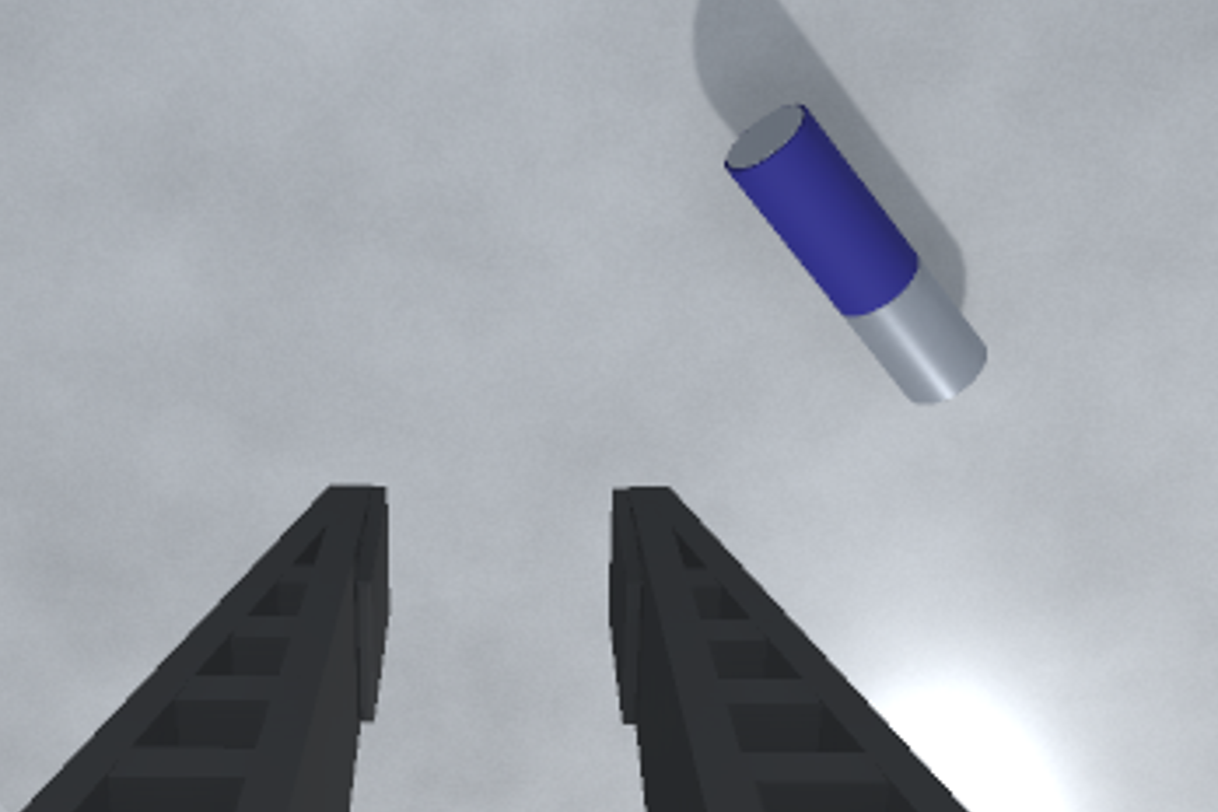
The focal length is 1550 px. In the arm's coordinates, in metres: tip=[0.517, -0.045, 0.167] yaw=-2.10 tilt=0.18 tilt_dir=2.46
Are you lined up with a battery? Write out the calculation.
Battery: pixel (855, 253)
Where the gripper would land: (520, 112)
Offset right in the picture ≈ 0.049 m
Offset up in the picture ≈ -0.016 m
Picture right, in the arm's axes = (cos(yaw), sin(yaw)) = (cos(-2.10), sin(-2.10)) = (-0.505, -0.863)
Picture up, in the arm's axes = (-sin(yaw), cos(yaw)) = (0.863, -0.505)
Move = offset right · picture right + offset up · picture up = 0.049 · (-0.505, -0.863) + (-0.016) · (0.863, -0.505) = (-0.039, -0.034) m
Target = tip + move = (0.517, -0.045) + (-0.039, -0.034) = (0.478, -0.079) m
Distance to move = √((-0.039)² + (-0.034)²) = 0.052 m
Lined up (within 0.02 m)? 0.052 ≥ 0.02, so no
